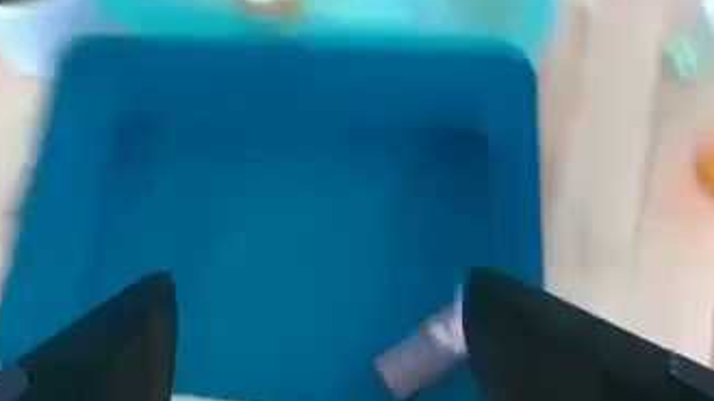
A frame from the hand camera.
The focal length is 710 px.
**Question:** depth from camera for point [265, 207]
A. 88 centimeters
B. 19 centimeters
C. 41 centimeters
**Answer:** C. 41 centimeters

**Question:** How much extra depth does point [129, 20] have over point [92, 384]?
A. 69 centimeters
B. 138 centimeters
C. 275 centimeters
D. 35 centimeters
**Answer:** D. 35 centimeters

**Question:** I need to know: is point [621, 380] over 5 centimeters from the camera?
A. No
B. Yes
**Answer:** B. Yes

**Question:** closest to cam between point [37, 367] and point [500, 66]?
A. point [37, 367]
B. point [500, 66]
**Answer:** A. point [37, 367]

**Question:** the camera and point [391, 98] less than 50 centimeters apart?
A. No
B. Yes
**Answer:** B. Yes

